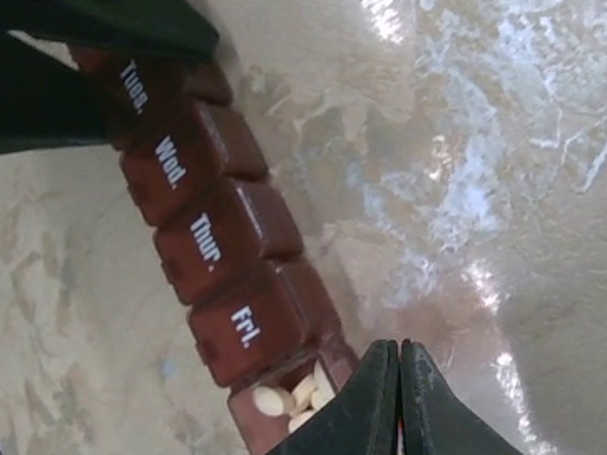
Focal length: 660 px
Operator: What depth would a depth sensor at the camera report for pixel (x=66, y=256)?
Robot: 27.8 cm
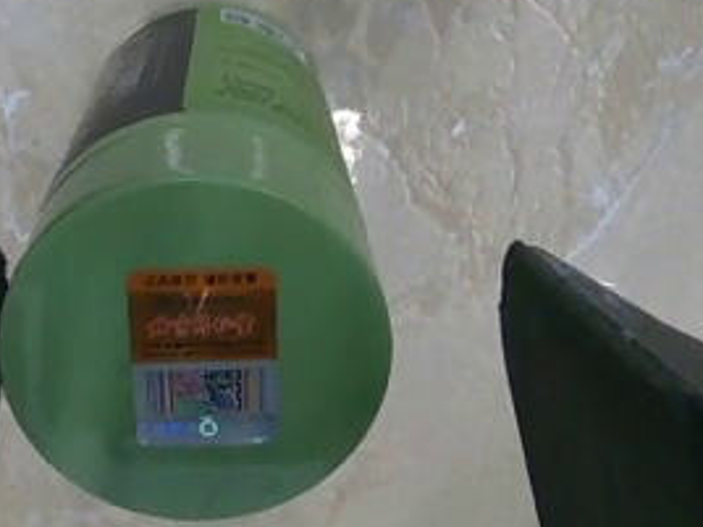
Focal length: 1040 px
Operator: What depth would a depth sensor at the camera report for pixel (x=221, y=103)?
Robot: 14.5 cm
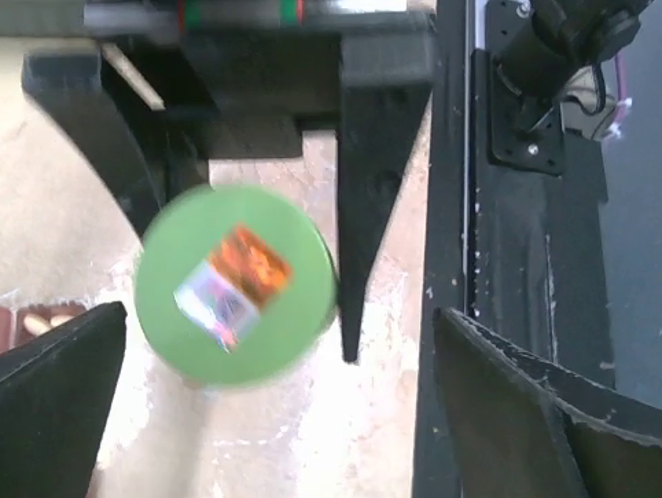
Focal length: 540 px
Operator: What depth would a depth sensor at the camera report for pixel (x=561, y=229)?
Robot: 44.9 cm
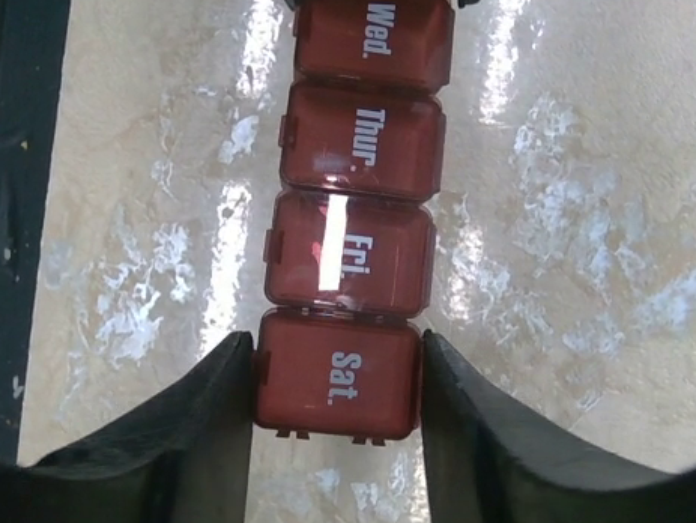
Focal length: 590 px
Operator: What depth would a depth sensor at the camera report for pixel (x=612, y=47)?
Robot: 21.3 cm
